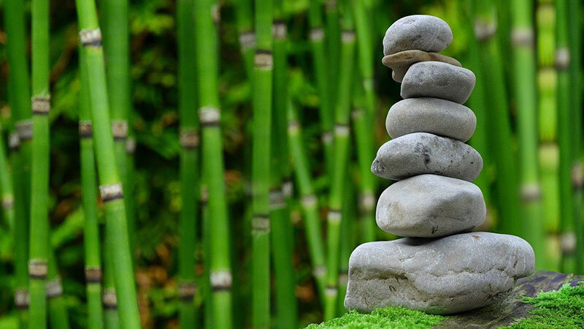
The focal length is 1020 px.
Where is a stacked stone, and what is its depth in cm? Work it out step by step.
Position in the image: (432, 191)
Opposite edges: (421, 15), (441, 314)
Size in pixels = sqrt((441 - 421)**2 + (314 - 15)**2) = 300 px
Physical size ~ 17.0 cm
Distance from the camera = focal length * physical size / size in pixels = 1020 * 17.0 / 300 = 57.8 cm
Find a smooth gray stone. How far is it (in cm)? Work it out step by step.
Position in the image: (436, 273)
Opposite edges: (349, 281), (534, 262)
Size in pixels = sqrt((534 - 349)**2 + (281 - 262)**2) = 186 px
Physical size ~ 10.5 cm
Distance from the camera = focal length * physical size / size in pixels = 1020 * 10.5 / 186 = 57.6 cm
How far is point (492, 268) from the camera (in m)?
0.57
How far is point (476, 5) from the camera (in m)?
0.68
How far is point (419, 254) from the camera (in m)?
0.58
